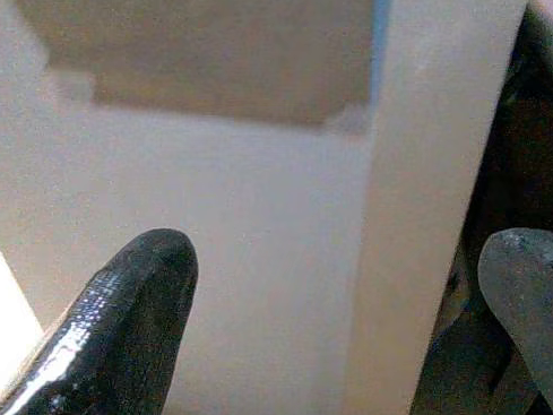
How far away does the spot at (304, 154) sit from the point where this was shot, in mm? 424 mm from the camera.
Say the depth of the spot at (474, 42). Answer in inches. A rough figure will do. 13 in, roughly.
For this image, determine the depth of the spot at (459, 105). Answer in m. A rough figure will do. That's 0.35 m.
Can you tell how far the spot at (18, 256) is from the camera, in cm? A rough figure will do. 69 cm, roughly.
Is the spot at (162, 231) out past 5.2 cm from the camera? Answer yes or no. yes
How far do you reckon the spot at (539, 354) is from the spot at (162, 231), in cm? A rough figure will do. Around 8 cm.
